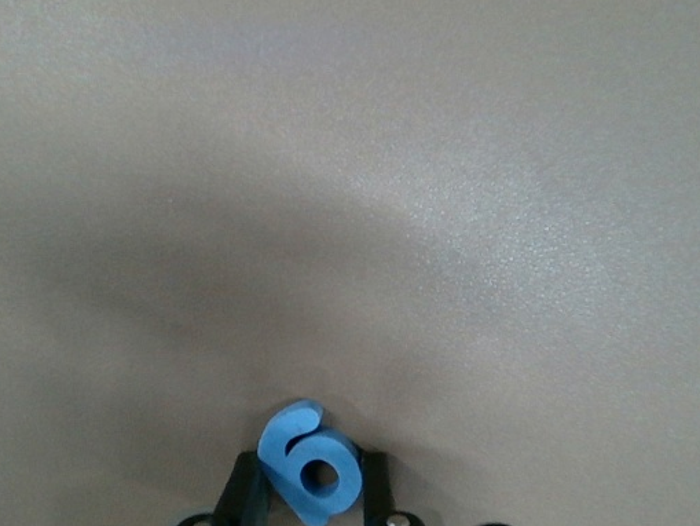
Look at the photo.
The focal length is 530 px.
<question>How far would I have to move to get from the spot at pixel (597, 496) to the spot at pixel (140, 466) in a straight line? [centimetres] Round it. Answer in JSON.</question>
<answer>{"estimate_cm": 13}</answer>
<question>From this vantage point, how far off is the spot at pixel (541, 495)? [centimetres] Round it. Answer in JSON.</question>
<answer>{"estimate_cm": 15}</answer>
<question>What's the depth of the spot at pixel (63, 193) in this frame? [centimetres] Round it. Answer in JSON.</question>
<answer>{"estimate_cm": 15}</answer>
<question>What distance is there between the spot at pixel (63, 193) and the spot at pixel (541, 495)? [centimetres] Round it. Answer in JSON.</question>
<answer>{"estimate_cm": 16}</answer>
<question>Give the depth of the spot at pixel (140, 466) relative to the camera. [centimetres] Round it. Answer in JSON.</question>
<answer>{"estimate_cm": 15}</answer>
<question>Depth reading at the spot at pixel (21, 14)? [centimetres] Round it. Answer in JSON.</question>
<answer>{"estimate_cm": 14}</answer>
<question>If I'm looking through this camera, how far away is the spot at pixel (332, 152)? [centimetres] Round it. Answer in JSON.</question>
<answer>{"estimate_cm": 15}</answer>
<question>Now find how far the spot at pixel (21, 14) is from the spot at pixel (400, 247). [centimetres] Round it. Answer in JSON.</question>
<answer>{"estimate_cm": 12}</answer>
